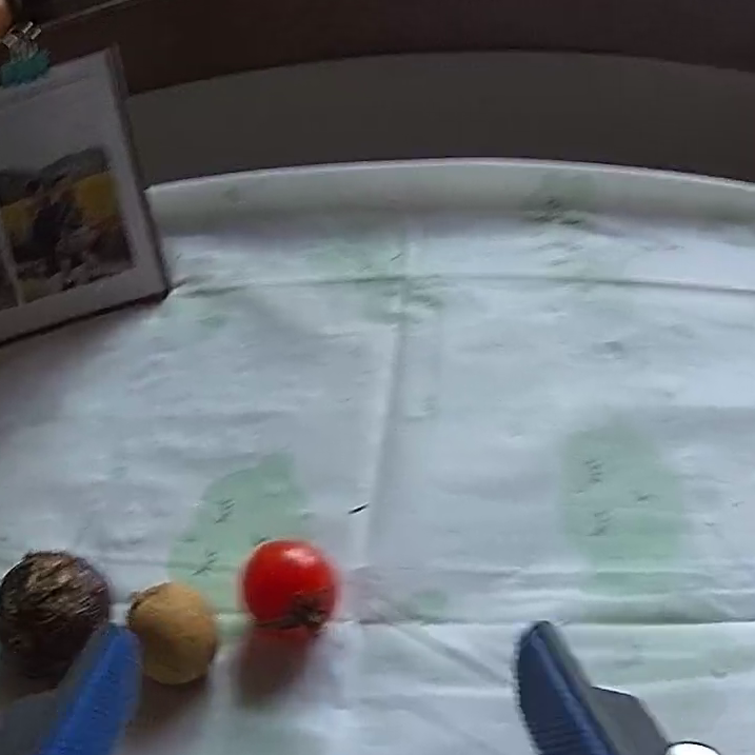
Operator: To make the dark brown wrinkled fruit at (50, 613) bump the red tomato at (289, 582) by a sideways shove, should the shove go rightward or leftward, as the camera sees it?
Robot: rightward
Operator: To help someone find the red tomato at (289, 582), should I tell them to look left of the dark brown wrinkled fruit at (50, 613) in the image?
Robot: no
